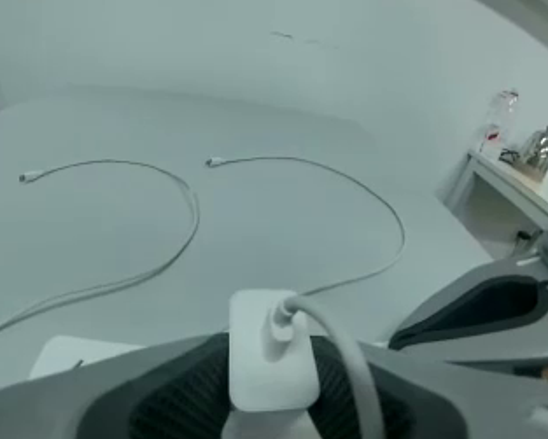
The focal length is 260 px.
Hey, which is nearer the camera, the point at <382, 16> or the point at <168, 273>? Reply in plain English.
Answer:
The point at <168, 273>, it seems.
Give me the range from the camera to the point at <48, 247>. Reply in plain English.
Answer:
Roughly 20.8 cm.
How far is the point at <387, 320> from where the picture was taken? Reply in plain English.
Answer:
Its depth is about 22.1 cm.
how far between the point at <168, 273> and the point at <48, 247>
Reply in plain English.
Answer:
12.8 cm or so.
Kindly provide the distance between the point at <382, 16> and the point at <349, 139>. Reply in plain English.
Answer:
My estimate is 51.9 cm.
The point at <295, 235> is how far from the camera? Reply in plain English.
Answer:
Roughly 30.0 cm.
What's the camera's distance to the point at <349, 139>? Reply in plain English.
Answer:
It's about 67.1 cm away.
